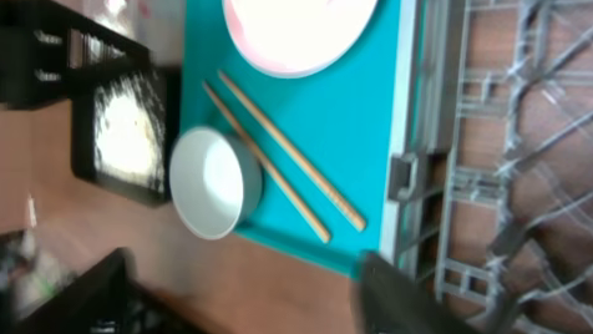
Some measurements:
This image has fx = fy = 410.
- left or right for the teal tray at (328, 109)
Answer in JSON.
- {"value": "right"}
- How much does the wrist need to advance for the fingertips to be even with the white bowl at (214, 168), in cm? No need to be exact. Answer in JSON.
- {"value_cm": 35}
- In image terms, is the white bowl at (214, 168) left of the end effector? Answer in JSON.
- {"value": true}
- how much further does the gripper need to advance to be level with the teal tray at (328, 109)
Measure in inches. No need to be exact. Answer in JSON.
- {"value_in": 11}
